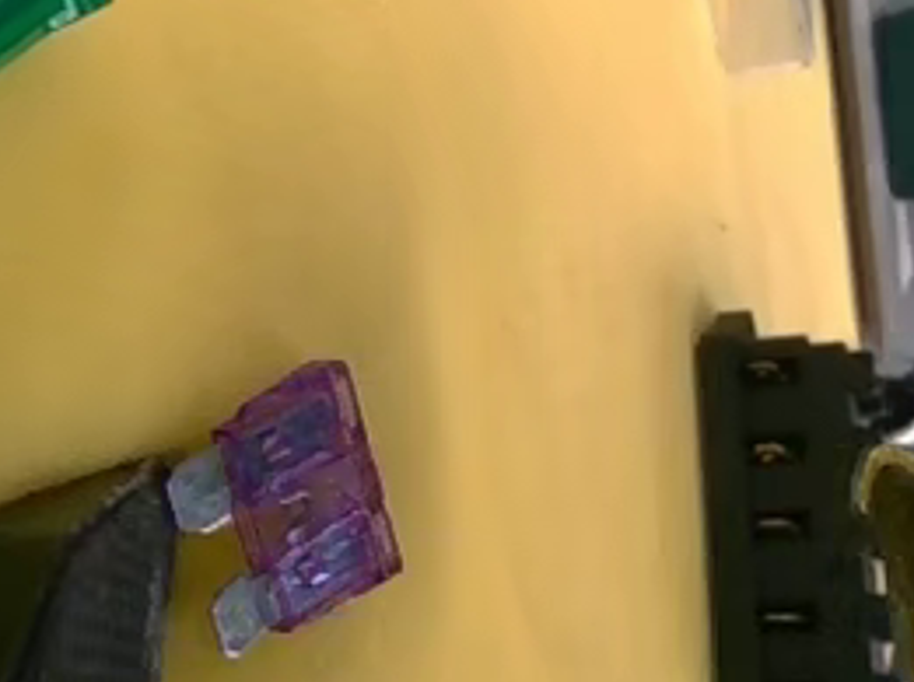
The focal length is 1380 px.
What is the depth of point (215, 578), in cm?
9.9
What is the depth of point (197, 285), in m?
0.098
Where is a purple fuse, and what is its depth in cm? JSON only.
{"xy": [288, 473], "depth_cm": 9.8}
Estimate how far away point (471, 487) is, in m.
0.143
